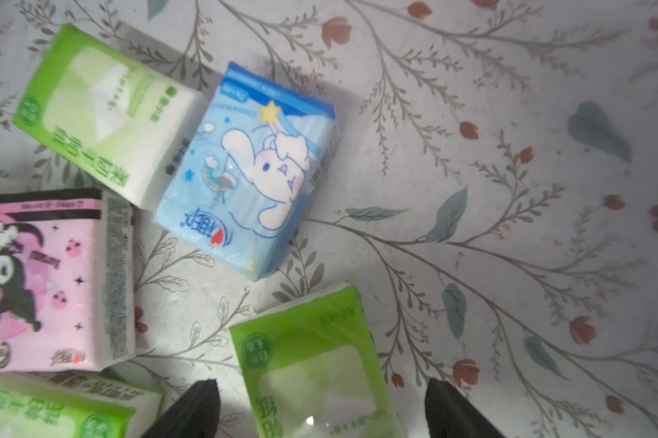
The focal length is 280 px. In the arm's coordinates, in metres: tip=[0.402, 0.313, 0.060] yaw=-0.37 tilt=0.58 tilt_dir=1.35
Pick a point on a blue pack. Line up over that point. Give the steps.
Blue pack: at (236, 196)
Going straight down, the gripper lands at: (325, 387)
Gap right in the image ≈ -0.037 m
Gap up in the image ≈ 0.068 m
Image right, in the arm's axes = (cos(yaw), sin(yaw)) = (cos(-0.37), sin(-0.37)) = (0.932, -0.362)
Image up, in the arm's axes = (-sin(yaw), cos(yaw)) = (0.362, 0.932)
Move = gap right × image right + gap up × image up = -0.037 × (0.932, -0.362) + 0.068 × (0.362, 0.932) = (-0.010, 0.077) m
New position = tip + move = (0.402, 0.313) + (-0.010, 0.077) = (0.392, 0.390) m
Distance to move = √((-0.010)² + 0.077²) = 0.078 m
Lined up before moving (within 0.02 m)? 0.078 ≥ 0.02, so no
